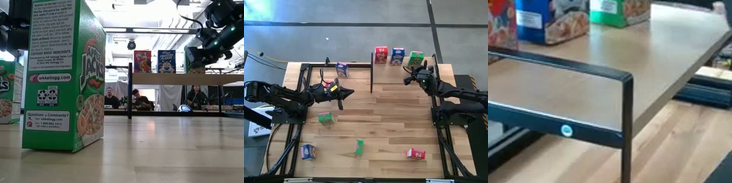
### Estimate the distance from the camera to pixel (613, 5).
463 mm

### Please identify which of pixel (698, 90) and pixel (555, 174) is nearest the camera.
pixel (555, 174)

### Out of pixel (518, 99) and pixel (533, 34), which is closer in?
pixel (518, 99)

### Estimate depth: pixel (621, 73).
231 mm

